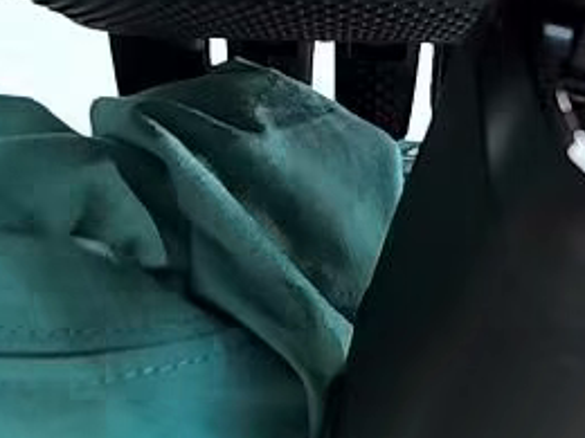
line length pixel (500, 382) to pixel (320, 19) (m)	0.049
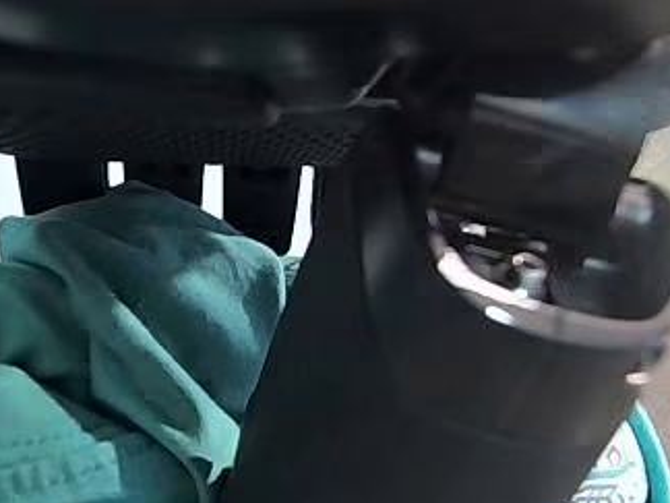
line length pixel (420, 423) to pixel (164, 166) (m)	0.072
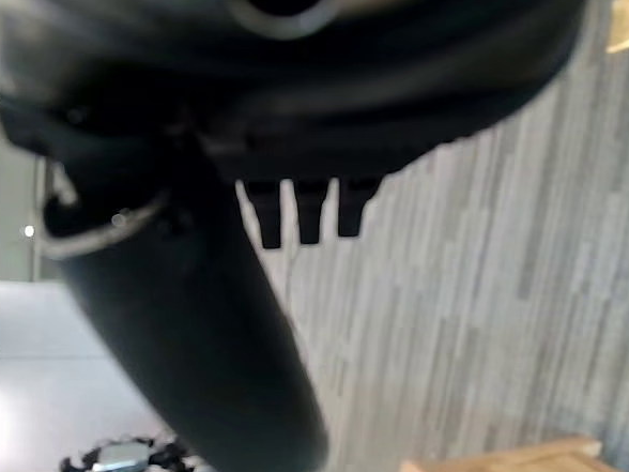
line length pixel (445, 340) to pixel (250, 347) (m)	1.126
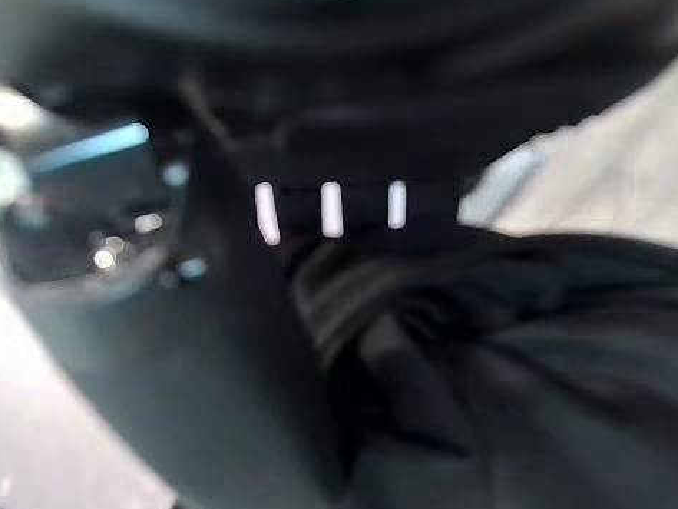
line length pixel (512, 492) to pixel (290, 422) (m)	0.079
